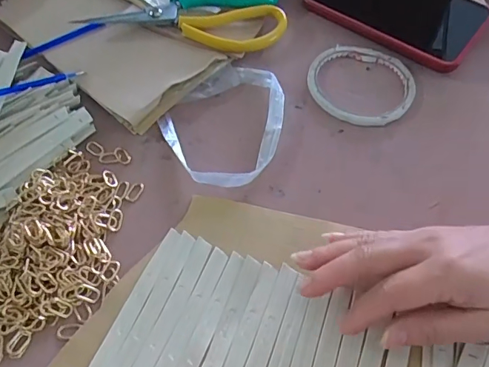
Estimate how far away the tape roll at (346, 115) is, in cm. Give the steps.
Endpoints: (307, 86), (416, 86)
Actual span ≈ 9.8 cm
Span in the image = 416 - 307 = 109 px
Focal length ≈ 460 px
Distance = focal length * actual span / span in the image = 460 * 9.8 / 109 = 41.4 cm
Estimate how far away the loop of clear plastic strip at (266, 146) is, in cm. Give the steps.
Endpoints: (181, 164), (283, 90)
Actual span ≈ 10.6 cm
Span in the image = sqrt((283 - 181)^2 + (164 - 90)^2) = 126 px
Distance = focal length * actual span / span in the image = 460 * 10.6 / 126 = 38.7 cm
